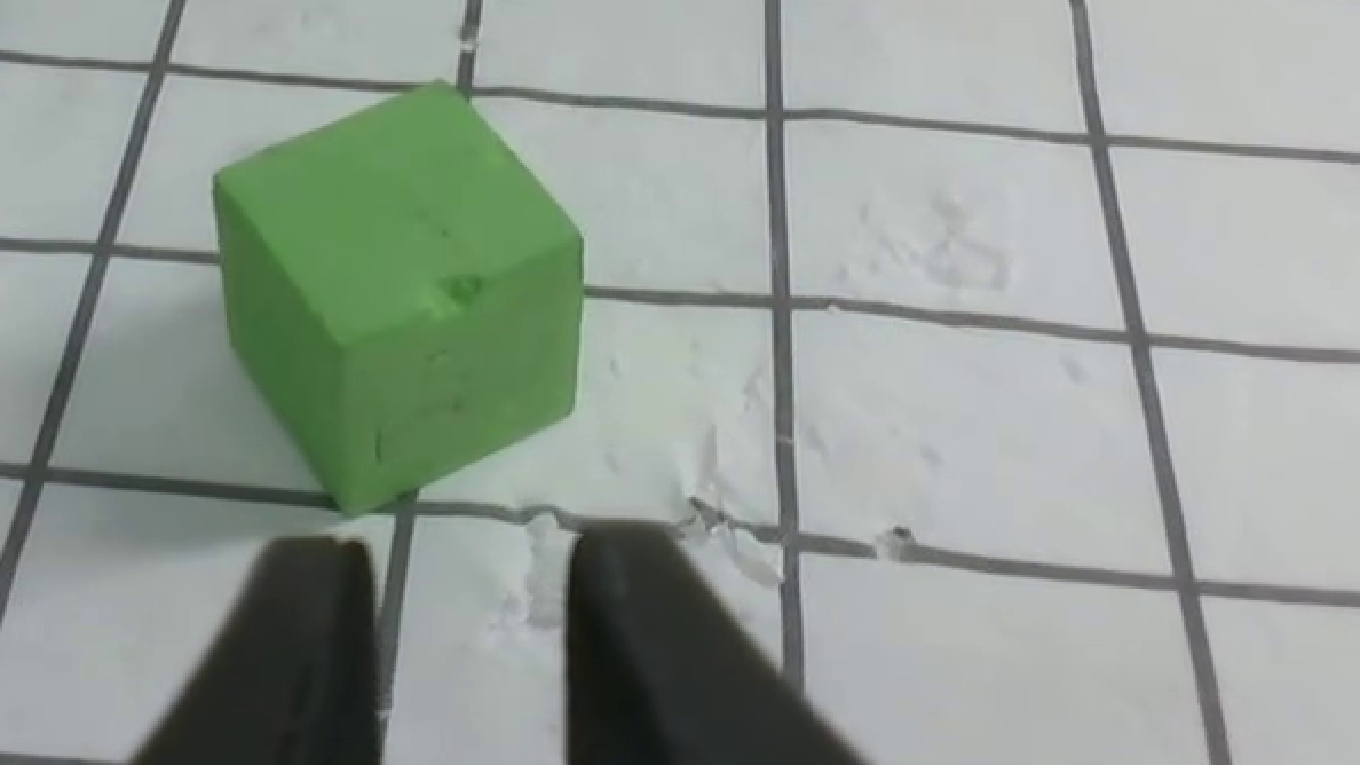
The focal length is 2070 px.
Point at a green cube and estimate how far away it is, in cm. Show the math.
Pixel: (404, 289)
Endpoints: (326, 126), (487, 455)
Size in pixels = √((487 − 326)² + (455 − 126)²) = 366 px
Actual size ≈ 4.8 cm
Distance from the camera = focal length × actual size ÷ size in pixels = 2070 × 4.8 ÷ 366 = 27.1 cm
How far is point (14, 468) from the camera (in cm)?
27.7
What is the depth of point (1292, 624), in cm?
25.9
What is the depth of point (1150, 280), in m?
0.302
